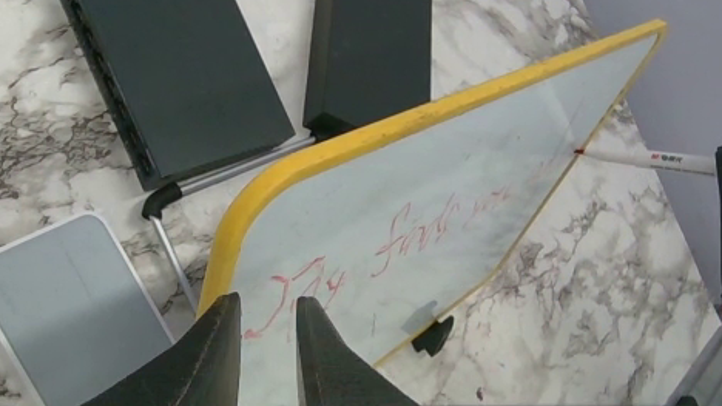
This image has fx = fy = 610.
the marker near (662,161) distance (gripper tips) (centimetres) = 27
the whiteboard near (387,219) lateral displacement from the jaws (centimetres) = 4 right
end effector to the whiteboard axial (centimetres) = 6
